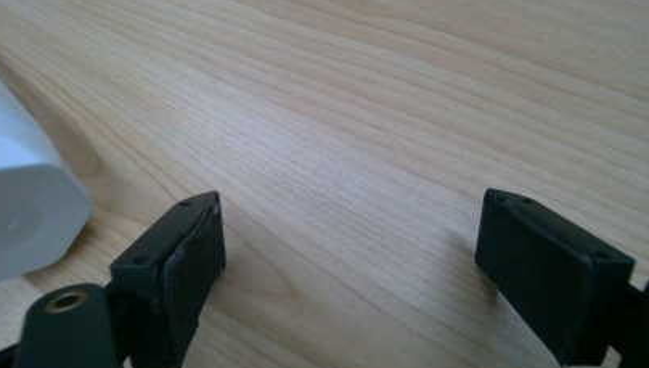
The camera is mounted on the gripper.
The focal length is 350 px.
The spot at (514, 227) appears at a camera distance of 7.4 cm.
The distance of the spot at (415, 105) from the spot at (259, 13) is about 8.6 cm.
The camera depth at the spot at (23, 302) is 9.7 cm.
The camera's distance to the spot at (617, 206) comes out to 11.3 cm.
A string stretched from the spot at (617, 206) to the spot at (23, 302) would measure 18.2 cm.
Of the spot at (415, 105) and the spot at (259, 13), the one farther from the camera is the spot at (259, 13).
The actual distance between the spot at (381, 55) and the spot at (317, 192) is close to 7.0 cm.
